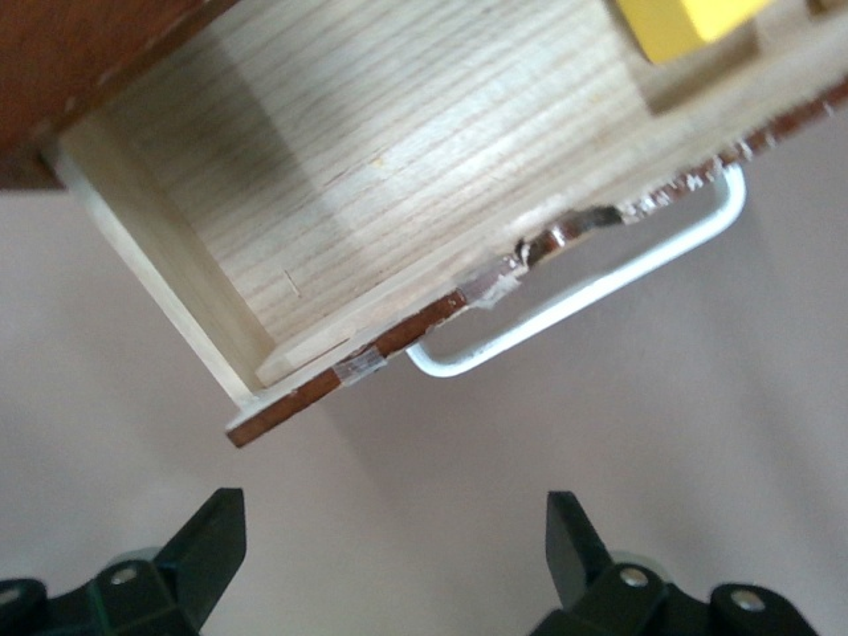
gripper advance needed to reach the white loop handle: 7.8 cm
wrist cam up-down from the gripper axis to the white loop handle: Up by 7.1 cm
jaw tips to the yellow block forward along the tool axis: 5.1 cm
Vertical TCP aim correction toward the yellow block (wrist cam): Up
the yellow block side-to-side offset from the gripper axis: Right by 10.5 cm
lateral move to align with the white loop handle: Right by 8.5 cm
